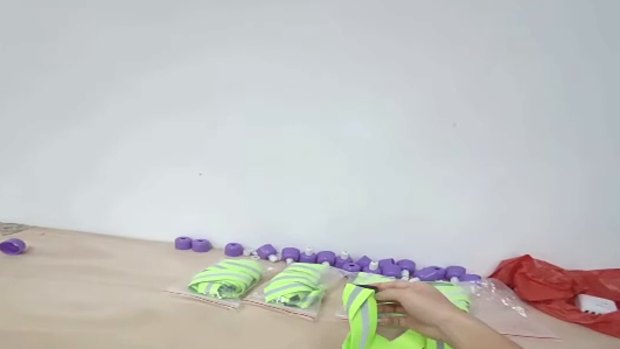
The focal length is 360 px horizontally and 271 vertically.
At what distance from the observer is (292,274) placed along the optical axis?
592 millimetres

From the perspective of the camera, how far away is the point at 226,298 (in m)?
0.526

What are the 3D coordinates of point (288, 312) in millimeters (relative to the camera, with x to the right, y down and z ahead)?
(-32, 275, 502)

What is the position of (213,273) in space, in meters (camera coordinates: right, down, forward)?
(-0.165, 0.218, 0.573)

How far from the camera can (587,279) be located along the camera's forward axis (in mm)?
673

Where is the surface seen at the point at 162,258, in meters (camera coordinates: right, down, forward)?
(-0.295, 0.215, 0.669)

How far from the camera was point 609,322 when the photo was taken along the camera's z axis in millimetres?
580

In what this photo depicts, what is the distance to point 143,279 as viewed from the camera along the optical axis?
56.4 centimetres

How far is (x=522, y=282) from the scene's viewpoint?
64.4cm

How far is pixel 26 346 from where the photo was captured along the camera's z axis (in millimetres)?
372

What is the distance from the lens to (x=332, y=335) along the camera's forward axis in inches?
18.00

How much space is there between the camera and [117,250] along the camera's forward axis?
2.271ft

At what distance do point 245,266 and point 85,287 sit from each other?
269 mm
